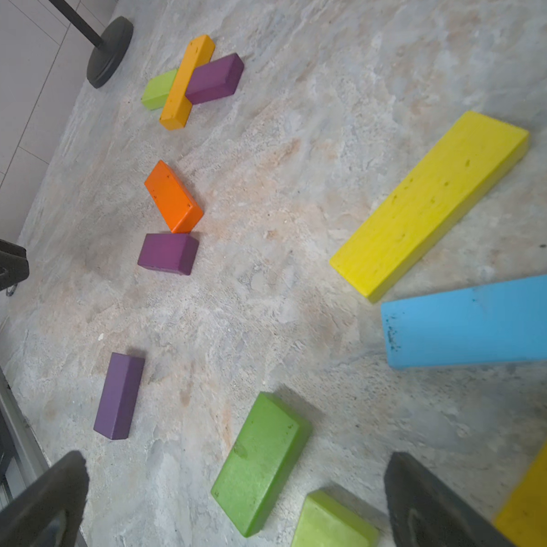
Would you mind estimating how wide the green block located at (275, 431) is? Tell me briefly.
3.3 centimetres, roughly.

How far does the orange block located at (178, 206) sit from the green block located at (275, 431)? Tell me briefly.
It comes to 18.9 centimetres.

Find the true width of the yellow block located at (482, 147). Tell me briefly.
Close to 3.1 centimetres.

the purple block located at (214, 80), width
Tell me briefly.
About 3.7 centimetres, judging by the image.

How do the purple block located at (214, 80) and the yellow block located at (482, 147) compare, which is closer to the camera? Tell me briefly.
The yellow block is in front.

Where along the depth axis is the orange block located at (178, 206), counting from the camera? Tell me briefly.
It's roughly 26.9 centimetres from the lens.

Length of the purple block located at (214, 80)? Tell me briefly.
close to 6.2 centimetres

